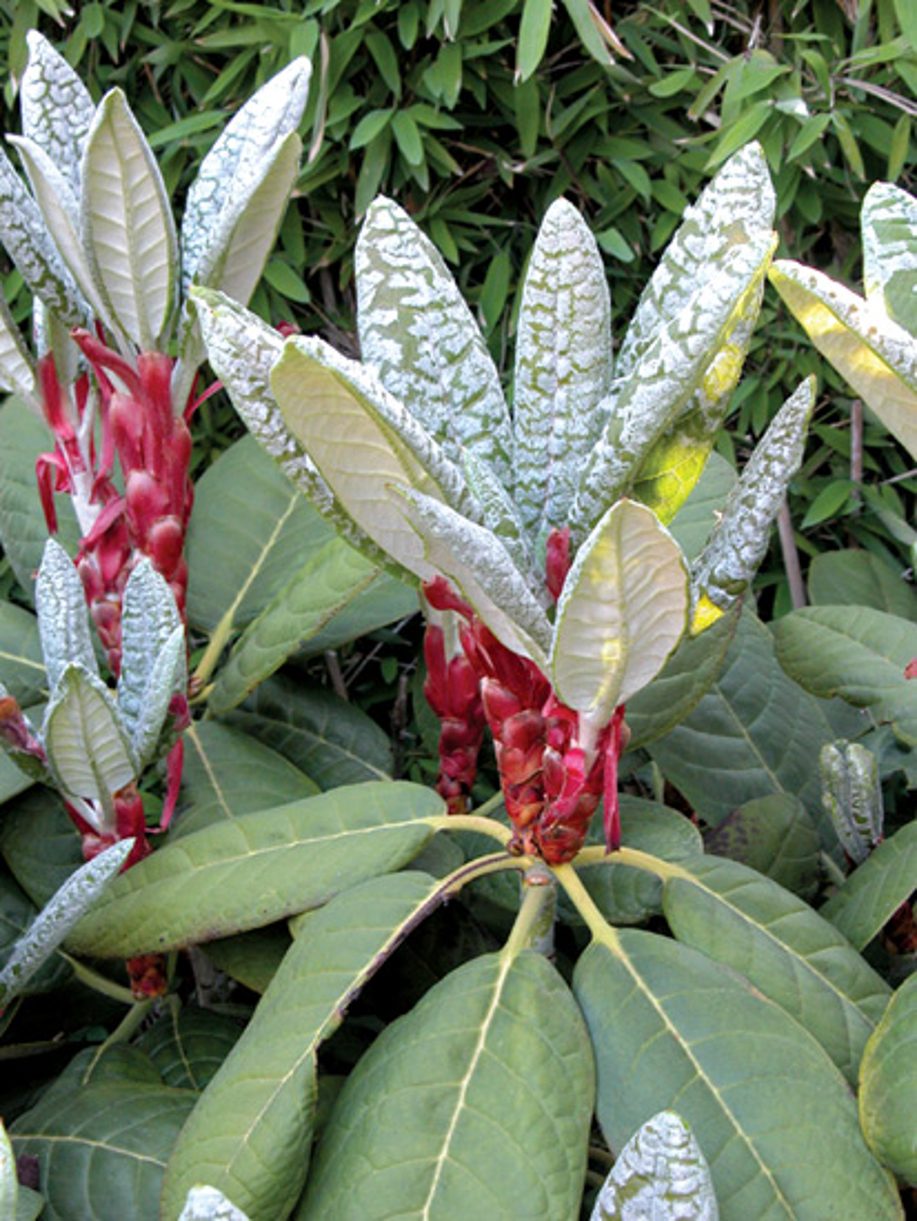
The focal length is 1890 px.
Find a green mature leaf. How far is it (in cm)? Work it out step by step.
Pixel: (260, 866)
Edges: (69, 937), (438, 804)
Span in the image = √((438 - 69)² + (937 - 804)²) = 392 px
Physical span ≈ 18.8 cm
Distance = focal length · physical span / span in the image = 1890 · 18.8 / 392 = 90.6 cm
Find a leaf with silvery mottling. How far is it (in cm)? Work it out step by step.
Pixel: (558, 365)
Edges: (545, 533), (571, 205)
Span in the image = √((571 - 545)² + (533 - 205)²) = 329 px
Physical span ≈ 15.5 cm
Distance = focal length · physical span / span in the image = 1890 · 15.5 / 329 = 89.0 cm
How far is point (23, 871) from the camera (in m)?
1.05
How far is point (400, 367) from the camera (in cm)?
88.1
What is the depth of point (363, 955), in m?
0.83
